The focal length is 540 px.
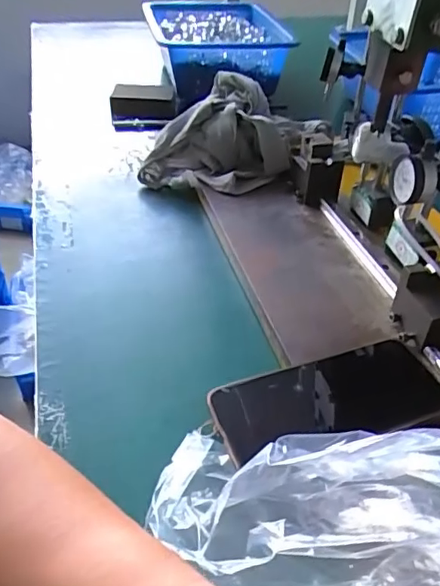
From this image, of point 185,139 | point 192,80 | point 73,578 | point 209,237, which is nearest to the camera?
point 73,578

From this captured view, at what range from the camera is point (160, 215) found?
0.64 meters

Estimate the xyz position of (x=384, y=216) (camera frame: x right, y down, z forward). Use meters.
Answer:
(0.172, -0.080, 0.560)

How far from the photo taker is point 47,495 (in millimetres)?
269

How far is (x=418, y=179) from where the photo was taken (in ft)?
1.38

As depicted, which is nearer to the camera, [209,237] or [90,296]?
[90,296]

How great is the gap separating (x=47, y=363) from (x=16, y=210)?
6.011 feet

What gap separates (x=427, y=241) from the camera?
500mm

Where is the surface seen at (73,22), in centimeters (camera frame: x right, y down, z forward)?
(-37.3, -69.1, 140.9)

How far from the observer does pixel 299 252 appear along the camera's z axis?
1.772 ft

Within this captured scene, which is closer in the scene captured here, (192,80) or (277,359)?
(277,359)

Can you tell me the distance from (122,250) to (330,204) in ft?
0.76

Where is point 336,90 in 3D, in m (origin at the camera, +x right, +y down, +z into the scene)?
(0.146, -0.254, 0.682)

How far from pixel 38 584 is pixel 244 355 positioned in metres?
0.25

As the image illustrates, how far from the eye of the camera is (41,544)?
246mm

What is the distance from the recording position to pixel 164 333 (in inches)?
18.59

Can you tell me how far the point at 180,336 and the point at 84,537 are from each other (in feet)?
0.77

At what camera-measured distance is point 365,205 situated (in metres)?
0.56

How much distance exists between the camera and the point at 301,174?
59.9 cm

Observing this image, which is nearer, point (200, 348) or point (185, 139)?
point (200, 348)

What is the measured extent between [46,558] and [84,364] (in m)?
0.21

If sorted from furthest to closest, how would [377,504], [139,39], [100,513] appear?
[139,39] > [377,504] > [100,513]

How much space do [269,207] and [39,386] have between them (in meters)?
0.31
